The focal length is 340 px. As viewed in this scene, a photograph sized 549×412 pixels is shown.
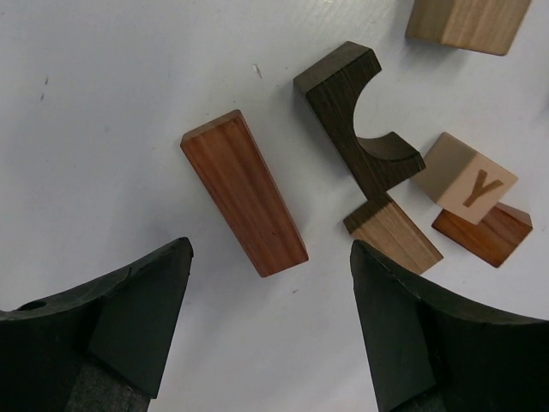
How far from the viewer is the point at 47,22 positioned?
12.9cm

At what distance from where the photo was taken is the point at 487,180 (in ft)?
0.519

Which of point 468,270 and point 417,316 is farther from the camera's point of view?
point 468,270

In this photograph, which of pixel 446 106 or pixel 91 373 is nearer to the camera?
pixel 91 373

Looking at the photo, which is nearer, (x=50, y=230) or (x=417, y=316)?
(x=417, y=316)

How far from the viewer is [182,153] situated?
162 millimetres

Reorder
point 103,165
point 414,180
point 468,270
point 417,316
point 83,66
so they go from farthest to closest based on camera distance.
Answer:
point 468,270
point 414,180
point 103,165
point 83,66
point 417,316

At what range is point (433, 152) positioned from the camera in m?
0.175

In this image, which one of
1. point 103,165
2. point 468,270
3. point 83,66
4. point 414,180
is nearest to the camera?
point 83,66

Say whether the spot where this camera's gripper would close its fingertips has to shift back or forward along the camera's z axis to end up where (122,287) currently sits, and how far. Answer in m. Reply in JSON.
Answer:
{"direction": "back", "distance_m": 0.059}

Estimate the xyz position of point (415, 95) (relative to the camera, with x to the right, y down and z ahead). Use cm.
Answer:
(6.5, -5.3, 16.2)

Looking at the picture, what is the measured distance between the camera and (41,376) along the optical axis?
61 millimetres

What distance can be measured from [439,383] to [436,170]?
125 mm

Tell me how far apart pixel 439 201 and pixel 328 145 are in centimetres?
6.0

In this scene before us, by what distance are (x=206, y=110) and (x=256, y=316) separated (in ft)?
0.458

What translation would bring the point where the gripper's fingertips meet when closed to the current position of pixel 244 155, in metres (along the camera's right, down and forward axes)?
(-0.012, -0.040, 0.004)

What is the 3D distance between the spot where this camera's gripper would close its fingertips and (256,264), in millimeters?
41

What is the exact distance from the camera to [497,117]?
0.568 ft

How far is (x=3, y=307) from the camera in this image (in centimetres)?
19.6

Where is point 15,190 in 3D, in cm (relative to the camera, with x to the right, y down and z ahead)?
(-12.9, -0.7, 16.1)

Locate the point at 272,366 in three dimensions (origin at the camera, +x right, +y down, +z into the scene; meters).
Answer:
(-0.007, 0.124, 0.257)

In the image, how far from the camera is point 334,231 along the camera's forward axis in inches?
7.79

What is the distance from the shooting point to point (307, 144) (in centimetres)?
16.8

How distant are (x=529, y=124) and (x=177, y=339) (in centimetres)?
24.9

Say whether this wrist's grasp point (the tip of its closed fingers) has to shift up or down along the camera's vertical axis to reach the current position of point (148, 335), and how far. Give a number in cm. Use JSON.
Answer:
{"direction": "down", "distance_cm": 2.3}

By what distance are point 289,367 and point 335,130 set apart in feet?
0.655

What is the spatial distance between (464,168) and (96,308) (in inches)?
6.07
